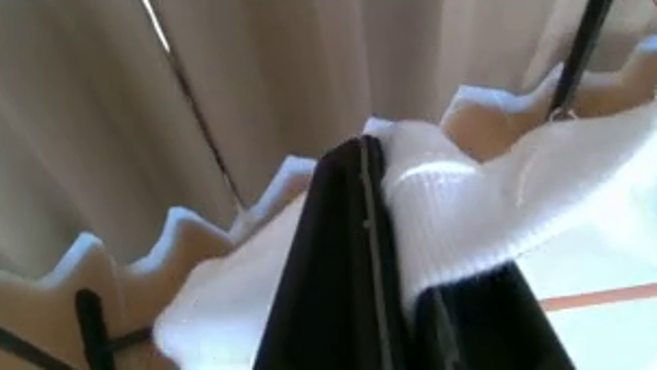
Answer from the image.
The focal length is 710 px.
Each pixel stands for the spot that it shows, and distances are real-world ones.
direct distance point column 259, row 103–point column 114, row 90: 266 millimeters
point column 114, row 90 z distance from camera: 1022 millimeters
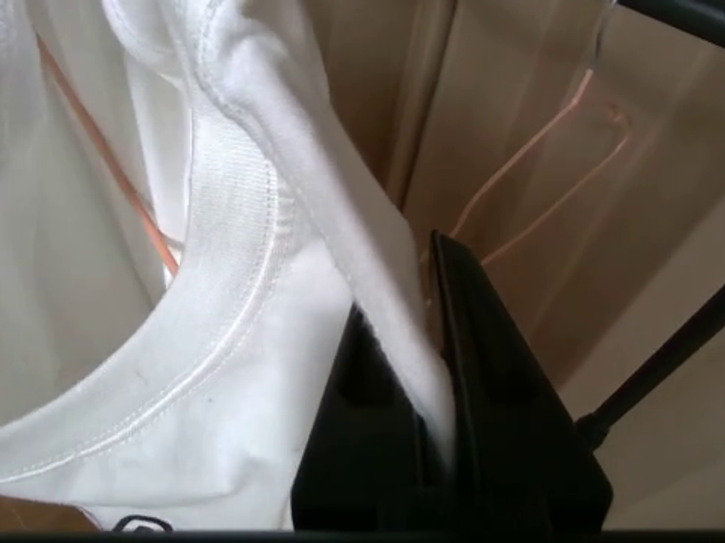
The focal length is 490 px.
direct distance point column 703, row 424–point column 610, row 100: 521 millimeters
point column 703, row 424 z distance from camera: 718 millimeters
